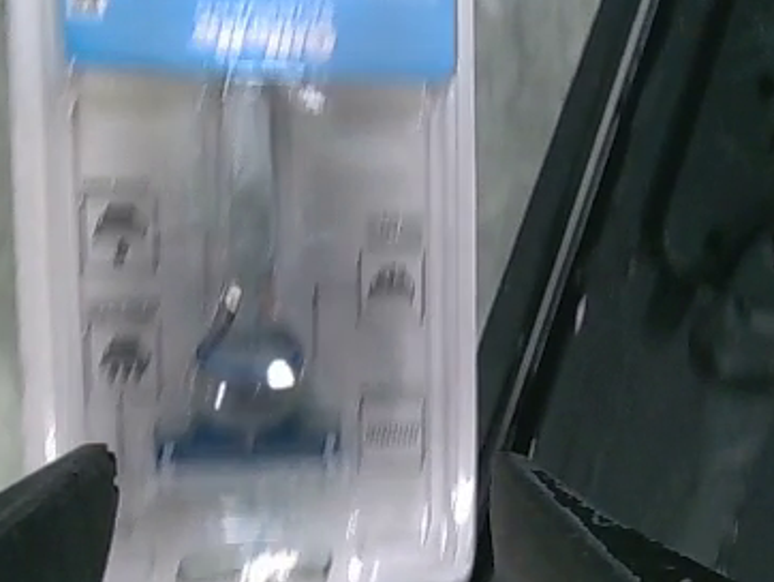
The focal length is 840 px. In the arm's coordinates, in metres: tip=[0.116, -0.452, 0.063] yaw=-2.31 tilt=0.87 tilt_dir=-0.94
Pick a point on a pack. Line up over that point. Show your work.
Pack: pixel (242, 215)
Where the gripper would land: (266, 437)
Error right in the image ~ -0.006 m
Error up in the image ~ 0.051 m
Image right, in the arm's axes = (cos(yaw), sin(yaw)) = (cos(-2.31), sin(-2.31)) = (-0.674, -0.739)
Image up, in the arm's axes = (-sin(yaw), cos(yaw)) = (0.739, -0.674)
Move = error right * image right + error up * image up = -0.006 * (-0.674, -0.739) + 0.051 * (0.739, -0.674) = (0.042, -0.030) m
Goal = tip + move = (0.116, -0.452) + (0.042, -0.030) = (0.158, -0.482) m
Length of the move = sqrt(0.042**2 + (-0.030)**2) = 0.052 m
Lined up before the move (within 0.02 m)? 0.052 >= 0.02, so no
